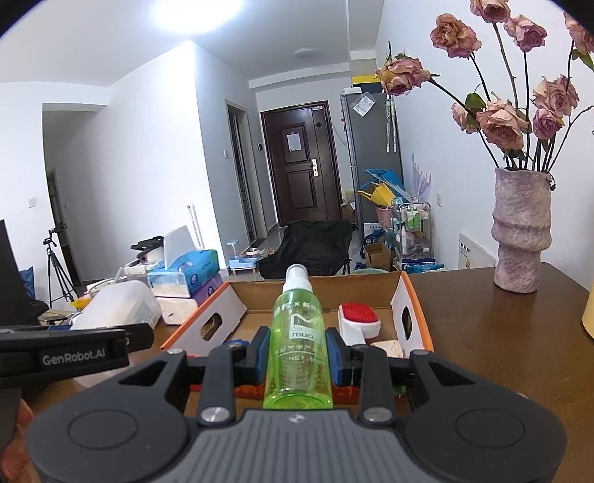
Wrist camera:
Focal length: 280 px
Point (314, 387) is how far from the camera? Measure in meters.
0.103 m
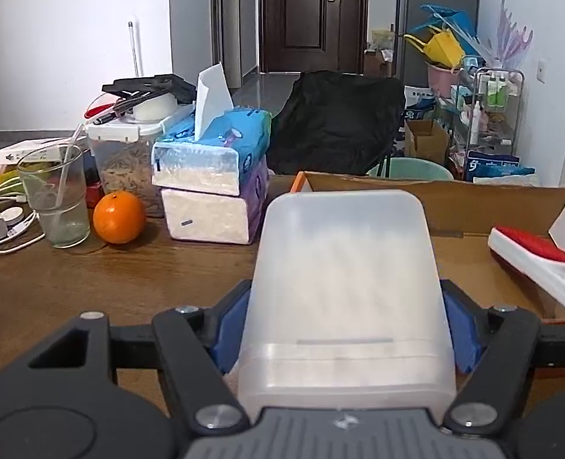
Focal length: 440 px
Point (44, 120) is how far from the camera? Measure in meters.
2.947 m
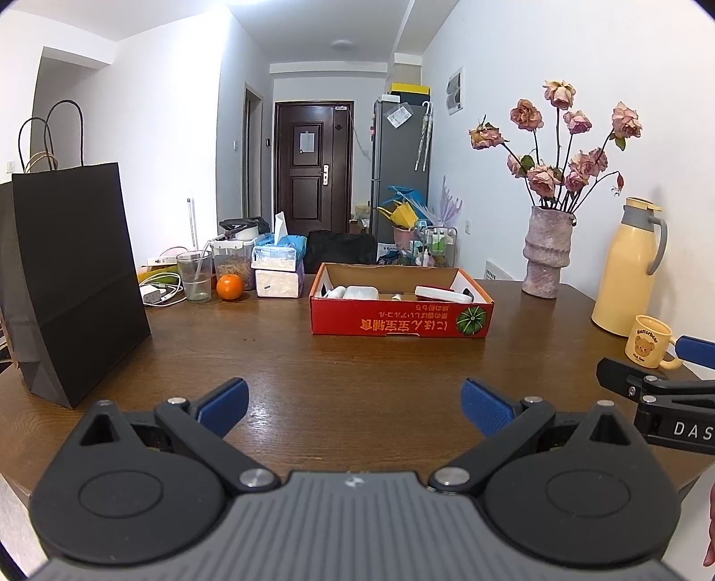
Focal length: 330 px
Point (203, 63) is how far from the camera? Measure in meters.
2.232 m
